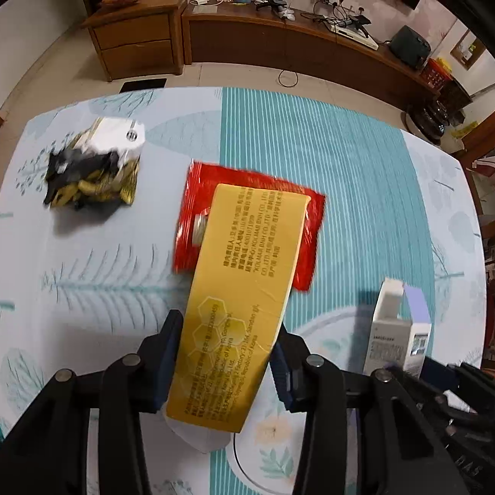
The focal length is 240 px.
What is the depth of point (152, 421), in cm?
13.7
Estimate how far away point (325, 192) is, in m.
0.173
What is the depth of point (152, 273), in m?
0.157
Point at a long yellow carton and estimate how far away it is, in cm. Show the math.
Position in the image: (244, 272)
Endpoints: (189, 295), (282, 317)
Size in pixels = √((282 − 189)² + (317 − 295)²) = 96 px
True size ≈ 3.8 cm
Distance from the camera = focal length × true size ÷ size in pixels = 240 × 3.8 ÷ 96 = 9.5 cm
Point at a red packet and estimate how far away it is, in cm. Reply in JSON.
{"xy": [204, 178], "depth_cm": 16.1}
